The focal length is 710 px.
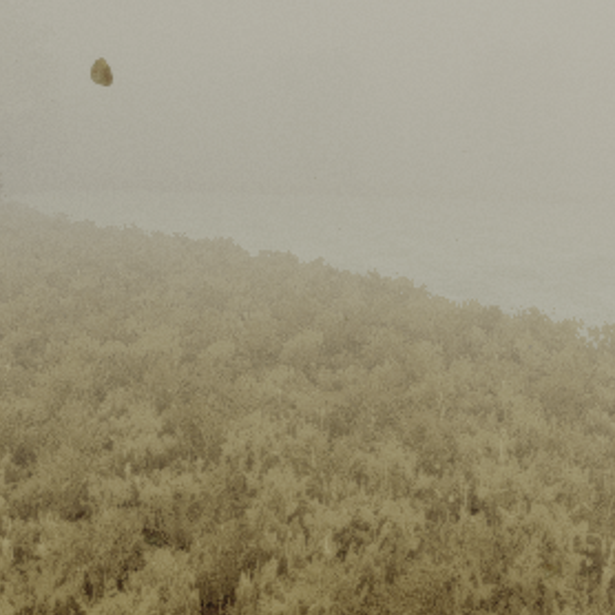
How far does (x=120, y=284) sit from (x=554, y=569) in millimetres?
14552

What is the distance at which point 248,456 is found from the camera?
7817 mm

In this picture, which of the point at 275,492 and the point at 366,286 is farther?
the point at 366,286

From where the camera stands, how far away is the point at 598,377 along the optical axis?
9360 mm

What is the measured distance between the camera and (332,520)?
6024 mm

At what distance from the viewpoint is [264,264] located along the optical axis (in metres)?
18.7

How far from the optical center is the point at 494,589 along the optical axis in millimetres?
5209

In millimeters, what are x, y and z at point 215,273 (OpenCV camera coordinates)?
(-2130, -941, 17643)

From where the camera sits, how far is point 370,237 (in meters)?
32.5

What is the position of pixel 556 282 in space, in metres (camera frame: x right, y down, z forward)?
(7.14, -0.75, 19.71)

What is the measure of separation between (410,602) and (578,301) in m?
14.0

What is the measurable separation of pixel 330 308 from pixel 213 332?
11.0ft

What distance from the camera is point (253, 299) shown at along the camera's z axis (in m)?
14.0

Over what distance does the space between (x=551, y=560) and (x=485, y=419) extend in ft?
9.63

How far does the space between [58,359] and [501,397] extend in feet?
18.7

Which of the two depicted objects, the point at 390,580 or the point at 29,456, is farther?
the point at 29,456

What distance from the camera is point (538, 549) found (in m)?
5.44

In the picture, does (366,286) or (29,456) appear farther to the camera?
(366,286)

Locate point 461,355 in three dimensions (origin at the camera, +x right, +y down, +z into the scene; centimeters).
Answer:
(236, 67, 1080)

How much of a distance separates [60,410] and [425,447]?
4010 millimetres

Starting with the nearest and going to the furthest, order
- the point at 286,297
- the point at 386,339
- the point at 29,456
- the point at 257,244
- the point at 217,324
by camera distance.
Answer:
the point at 29,456 < the point at 386,339 < the point at 217,324 < the point at 286,297 < the point at 257,244

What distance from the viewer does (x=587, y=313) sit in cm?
1589

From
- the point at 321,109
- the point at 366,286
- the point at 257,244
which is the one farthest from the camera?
the point at 321,109
